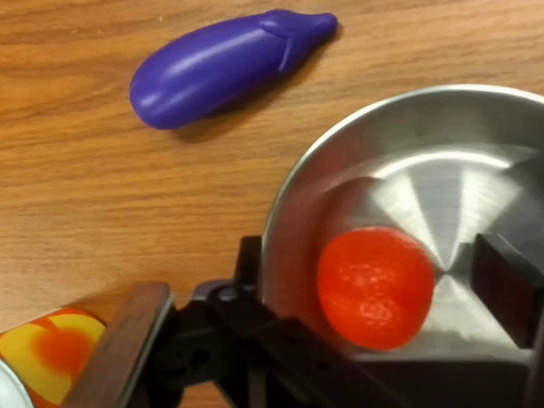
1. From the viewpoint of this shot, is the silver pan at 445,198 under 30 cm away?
Yep.
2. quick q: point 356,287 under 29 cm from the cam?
Yep.
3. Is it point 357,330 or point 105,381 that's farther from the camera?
Point 357,330.
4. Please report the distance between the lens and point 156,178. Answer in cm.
Approx. 22.4 cm.
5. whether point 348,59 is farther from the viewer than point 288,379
Yep.
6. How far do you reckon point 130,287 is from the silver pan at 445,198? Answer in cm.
Approx. 15.7 cm.
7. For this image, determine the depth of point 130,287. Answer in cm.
Approx. 23.4 cm.
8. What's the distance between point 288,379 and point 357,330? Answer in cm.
Approx. 8.2 cm.
